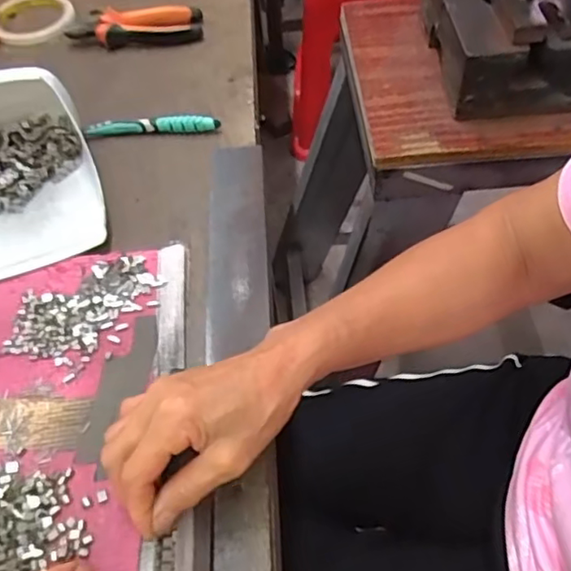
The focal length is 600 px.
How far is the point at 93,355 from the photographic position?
17.44 inches

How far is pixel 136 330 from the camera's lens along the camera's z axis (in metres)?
0.456

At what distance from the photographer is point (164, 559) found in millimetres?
352

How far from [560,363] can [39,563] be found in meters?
0.470

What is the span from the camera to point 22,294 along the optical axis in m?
0.481

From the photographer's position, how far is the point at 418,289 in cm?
39.7

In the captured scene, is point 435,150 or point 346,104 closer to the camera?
point 435,150

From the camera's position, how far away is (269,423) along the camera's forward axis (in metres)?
0.349

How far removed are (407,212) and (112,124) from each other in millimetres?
332

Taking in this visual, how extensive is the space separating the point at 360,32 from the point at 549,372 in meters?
0.461

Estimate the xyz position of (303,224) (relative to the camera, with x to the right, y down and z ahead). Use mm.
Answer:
(35, -112, 1099)

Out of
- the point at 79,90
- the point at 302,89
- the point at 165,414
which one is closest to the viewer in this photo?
the point at 165,414

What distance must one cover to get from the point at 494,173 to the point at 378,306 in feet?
1.039

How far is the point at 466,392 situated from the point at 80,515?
0.365m

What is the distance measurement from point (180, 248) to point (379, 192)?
0.251 m

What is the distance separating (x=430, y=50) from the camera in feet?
2.295

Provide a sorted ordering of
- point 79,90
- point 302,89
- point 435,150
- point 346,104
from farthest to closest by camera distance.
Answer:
point 302,89 → point 346,104 → point 79,90 → point 435,150

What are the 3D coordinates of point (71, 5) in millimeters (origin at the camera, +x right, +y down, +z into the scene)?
(-263, -346, 746)

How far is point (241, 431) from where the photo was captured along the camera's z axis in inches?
13.35

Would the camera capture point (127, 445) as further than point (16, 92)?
No

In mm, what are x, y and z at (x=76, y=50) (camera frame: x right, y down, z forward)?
(-235, -265, 680)

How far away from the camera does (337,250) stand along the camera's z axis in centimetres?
130.3

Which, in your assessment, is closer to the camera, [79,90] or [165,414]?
[165,414]
